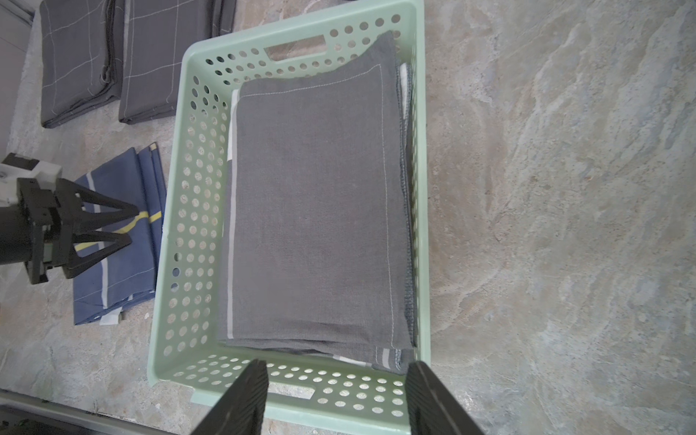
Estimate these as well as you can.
Of pixel column 476, row 164 and pixel column 100, row 16, nearest the camera position is pixel column 476, row 164.
Pixel column 368, row 176 lies at a distance from pixel column 589, row 212 of about 209 mm.
The z-distance from the camera to pixel column 322, row 398 is 198 mm.
The camera's distance to pixel column 589, row 212 comes out to 242 mm.
Looking at pixel column 229, row 424 and pixel column 512, row 414, what sits nearer the lens is pixel column 229, row 424.
Measured from the camera, pixel column 368, row 176 is 236 mm away.
From pixel column 476, row 164 to pixel column 229, row 424 it is 286 mm.
